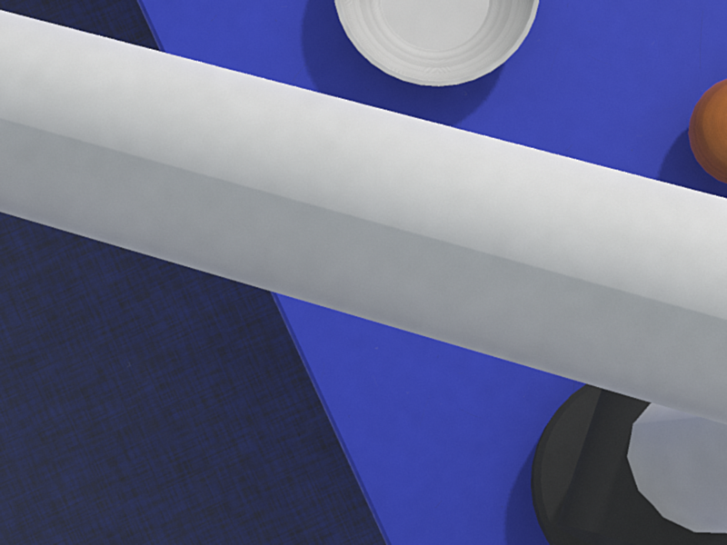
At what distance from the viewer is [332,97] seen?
3.444 ft

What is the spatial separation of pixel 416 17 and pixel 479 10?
4.0 centimetres

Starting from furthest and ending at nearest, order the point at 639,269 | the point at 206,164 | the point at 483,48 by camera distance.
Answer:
the point at 483,48 > the point at 206,164 > the point at 639,269

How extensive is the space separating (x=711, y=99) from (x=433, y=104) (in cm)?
17.6

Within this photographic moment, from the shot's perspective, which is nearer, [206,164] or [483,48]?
[206,164]

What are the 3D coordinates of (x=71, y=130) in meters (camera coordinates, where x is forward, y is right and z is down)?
(1.059, -0.114, -0.056)

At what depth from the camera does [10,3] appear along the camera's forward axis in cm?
268.5

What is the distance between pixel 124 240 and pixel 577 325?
0.20 meters

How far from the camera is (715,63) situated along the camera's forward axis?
67.37 inches

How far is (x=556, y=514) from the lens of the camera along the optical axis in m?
1.63

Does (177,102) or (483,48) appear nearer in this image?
(177,102)

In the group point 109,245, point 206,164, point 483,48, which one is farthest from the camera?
point 109,245

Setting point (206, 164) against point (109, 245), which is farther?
point (109, 245)

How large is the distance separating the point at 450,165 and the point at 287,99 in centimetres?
7.7

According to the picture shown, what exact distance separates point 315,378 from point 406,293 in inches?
26.45

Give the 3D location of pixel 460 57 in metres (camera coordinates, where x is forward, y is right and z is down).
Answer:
(1.700, 0.061, -0.135)

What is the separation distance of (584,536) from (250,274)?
48.2 centimetres

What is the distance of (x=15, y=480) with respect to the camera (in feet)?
8.58

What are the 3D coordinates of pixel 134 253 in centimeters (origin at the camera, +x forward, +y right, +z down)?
(264.9, -22.4, -1.8)

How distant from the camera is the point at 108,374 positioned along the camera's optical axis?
8.634 feet

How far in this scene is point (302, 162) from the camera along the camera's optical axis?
102.3cm

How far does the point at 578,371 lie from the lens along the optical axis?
1000mm

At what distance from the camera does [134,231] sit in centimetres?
106.3
